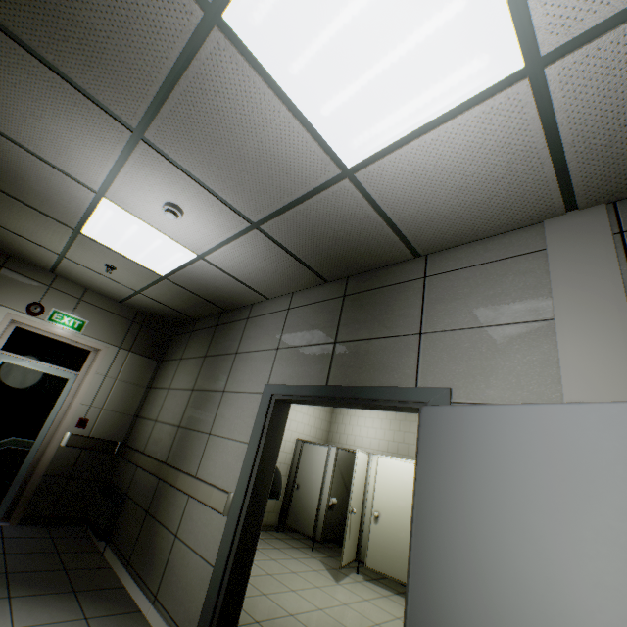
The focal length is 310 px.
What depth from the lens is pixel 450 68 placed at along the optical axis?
139cm

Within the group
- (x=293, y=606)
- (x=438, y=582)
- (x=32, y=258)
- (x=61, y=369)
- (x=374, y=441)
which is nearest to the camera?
(x=438, y=582)

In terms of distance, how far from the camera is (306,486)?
6.96 metres

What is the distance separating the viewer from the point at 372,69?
4.78 ft

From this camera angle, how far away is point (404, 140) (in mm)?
1745

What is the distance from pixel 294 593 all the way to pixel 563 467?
4388 mm

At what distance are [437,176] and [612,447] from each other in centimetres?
155

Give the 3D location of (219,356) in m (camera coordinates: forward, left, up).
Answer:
(4.21, 1.26, -0.57)

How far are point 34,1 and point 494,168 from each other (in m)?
2.46

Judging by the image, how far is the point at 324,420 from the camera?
861 cm

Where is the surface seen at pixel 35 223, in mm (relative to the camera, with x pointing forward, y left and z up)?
(3502, 3103, 1001)

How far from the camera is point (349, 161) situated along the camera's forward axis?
1922 millimetres

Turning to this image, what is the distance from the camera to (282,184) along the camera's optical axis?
2.21m

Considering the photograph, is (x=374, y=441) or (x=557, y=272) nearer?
(x=557, y=272)

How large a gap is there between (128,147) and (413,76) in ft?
6.35

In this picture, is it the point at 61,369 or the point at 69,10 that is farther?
the point at 61,369

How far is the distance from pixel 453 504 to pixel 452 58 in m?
2.04

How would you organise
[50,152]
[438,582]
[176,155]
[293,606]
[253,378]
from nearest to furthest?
[438,582]
[176,155]
[50,152]
[253,378]
[293,606]

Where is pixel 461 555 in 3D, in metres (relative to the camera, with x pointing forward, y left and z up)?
(1.40, -0.66, -1.09)

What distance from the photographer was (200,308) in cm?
478

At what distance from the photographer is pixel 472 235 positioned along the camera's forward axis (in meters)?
2.25

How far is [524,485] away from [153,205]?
3163 mm
